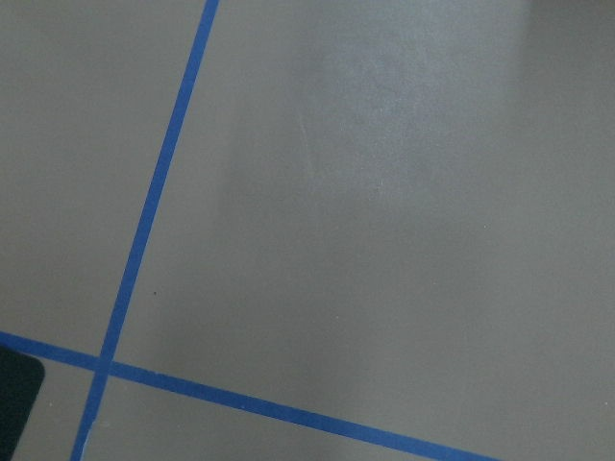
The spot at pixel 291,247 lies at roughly 31.6 centimeters from the camera.
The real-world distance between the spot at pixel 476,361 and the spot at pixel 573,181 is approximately 14.6 centimeters.
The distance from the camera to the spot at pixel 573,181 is 31.7 centimeters.
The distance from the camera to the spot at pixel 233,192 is 32.3 centimeters.
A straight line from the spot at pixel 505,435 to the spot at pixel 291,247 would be 19.2 centimeters long.
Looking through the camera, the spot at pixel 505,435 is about 29.6 centimeters away.
